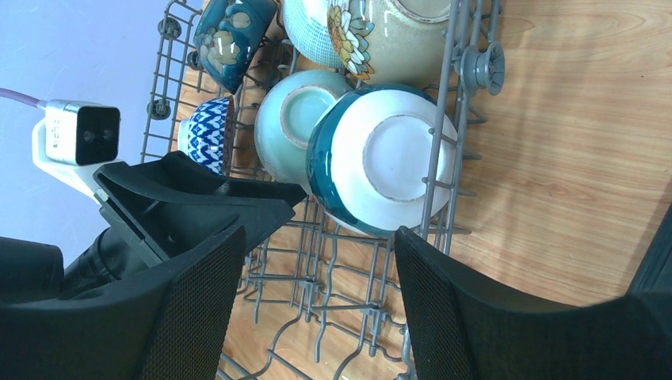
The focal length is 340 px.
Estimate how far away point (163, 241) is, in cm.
21.8
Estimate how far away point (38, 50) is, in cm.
52.7
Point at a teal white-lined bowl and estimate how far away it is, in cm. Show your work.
Position in the image: (367, 162)
Edge pixels: (358, 232), (378, 84)
Size in the image = √((378 - 358)² + (232 - 84)²) = 149 px
Actual size ≈ 10.0 cm
Depth = focal length × actual size / size in the image = 340 × 10.0 / 149 = 22.8 cm
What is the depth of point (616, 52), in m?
0.220
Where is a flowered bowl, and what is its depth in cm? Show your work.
Position in the image: (234, 23)
Edge pixels: (199, 20), (257, 49)
Size in the image = √((257 - 199)² + (49 - 20)²) = 65 px
Actual size ≈ 7.1 cm
Depth = focal length × actual size / size in the image = 340 × 7.1 / 65 = 37.1 cm
